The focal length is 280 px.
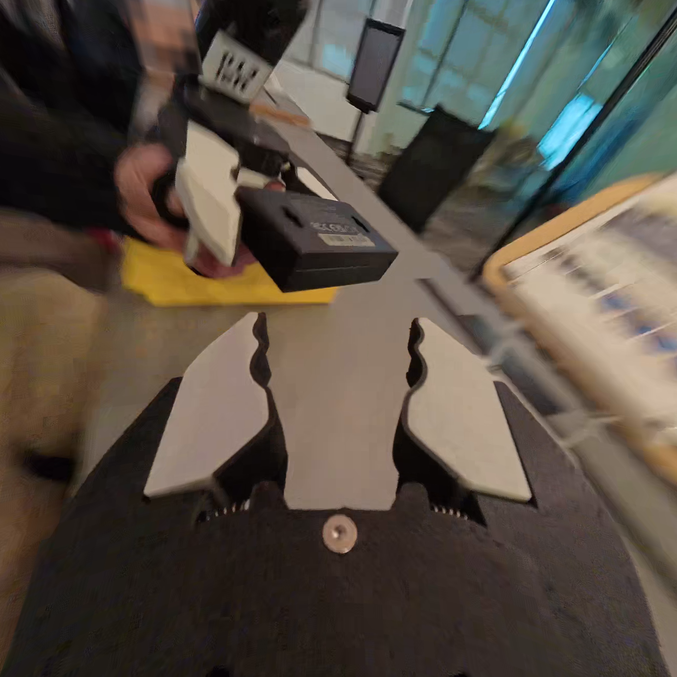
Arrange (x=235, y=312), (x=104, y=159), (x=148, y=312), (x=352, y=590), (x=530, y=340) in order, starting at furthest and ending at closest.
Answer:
(x=530, y=340) > (x=235, y=312) > (x=148, y=312) > (x=104, y=159) > (x=352, y=590)

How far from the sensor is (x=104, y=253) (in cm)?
137.0

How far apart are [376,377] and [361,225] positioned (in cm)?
27.5

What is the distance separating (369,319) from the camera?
0.508 metres

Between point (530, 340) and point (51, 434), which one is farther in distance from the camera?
point (530, 340)

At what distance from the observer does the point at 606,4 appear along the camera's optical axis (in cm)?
407.5

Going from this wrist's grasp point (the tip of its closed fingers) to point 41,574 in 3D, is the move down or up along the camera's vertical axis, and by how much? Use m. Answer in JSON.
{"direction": "down", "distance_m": 0.049}

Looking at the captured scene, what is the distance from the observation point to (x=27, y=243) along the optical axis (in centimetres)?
125.8

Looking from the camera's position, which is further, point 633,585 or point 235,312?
point 235,312

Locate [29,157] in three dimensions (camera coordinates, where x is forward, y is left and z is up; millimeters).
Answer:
(228, 249, 145)

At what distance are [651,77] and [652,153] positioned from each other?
93.2cm

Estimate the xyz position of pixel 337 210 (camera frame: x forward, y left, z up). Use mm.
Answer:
(172, 1, 78)

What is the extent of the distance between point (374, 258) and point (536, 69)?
284.68 inches

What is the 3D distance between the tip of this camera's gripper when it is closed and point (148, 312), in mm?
326

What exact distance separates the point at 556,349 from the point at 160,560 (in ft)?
1.276

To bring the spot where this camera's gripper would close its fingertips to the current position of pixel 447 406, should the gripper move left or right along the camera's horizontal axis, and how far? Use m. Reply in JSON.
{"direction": "right", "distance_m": 0.030}

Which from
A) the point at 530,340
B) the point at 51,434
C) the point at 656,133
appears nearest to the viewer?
the point at 51,434

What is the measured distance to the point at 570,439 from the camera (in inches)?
13.98

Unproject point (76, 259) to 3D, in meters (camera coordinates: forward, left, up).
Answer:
(1.286, 1.187, 0.357)

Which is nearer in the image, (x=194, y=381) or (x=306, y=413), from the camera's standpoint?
(x=194, y=381)

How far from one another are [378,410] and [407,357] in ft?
0.431

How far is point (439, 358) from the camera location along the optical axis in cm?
9.7

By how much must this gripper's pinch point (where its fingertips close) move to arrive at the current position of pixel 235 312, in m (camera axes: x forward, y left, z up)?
(0.268, 0.150, 0.027)

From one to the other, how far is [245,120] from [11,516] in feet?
1.157

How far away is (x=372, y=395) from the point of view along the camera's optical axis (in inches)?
15.41

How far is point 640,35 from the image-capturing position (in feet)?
10.911

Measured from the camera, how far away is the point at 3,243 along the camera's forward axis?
1.217 metres
